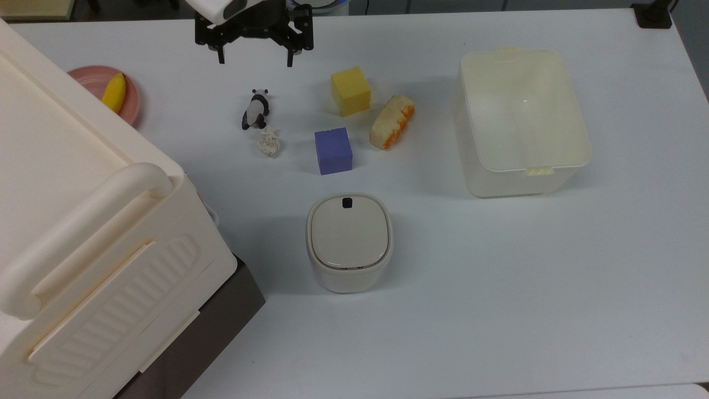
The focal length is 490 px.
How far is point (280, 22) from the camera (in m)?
0.612
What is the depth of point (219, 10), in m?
0.494
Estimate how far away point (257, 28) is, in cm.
61.9
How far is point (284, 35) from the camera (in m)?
0.640
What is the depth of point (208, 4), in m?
0.487
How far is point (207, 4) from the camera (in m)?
0.487
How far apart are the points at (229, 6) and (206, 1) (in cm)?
2.4
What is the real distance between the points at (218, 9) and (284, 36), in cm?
15.5
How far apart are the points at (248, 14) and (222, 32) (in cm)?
8.4
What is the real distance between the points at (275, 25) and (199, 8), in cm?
13.7
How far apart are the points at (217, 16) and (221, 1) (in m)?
0.017
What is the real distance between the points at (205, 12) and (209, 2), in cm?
1.3
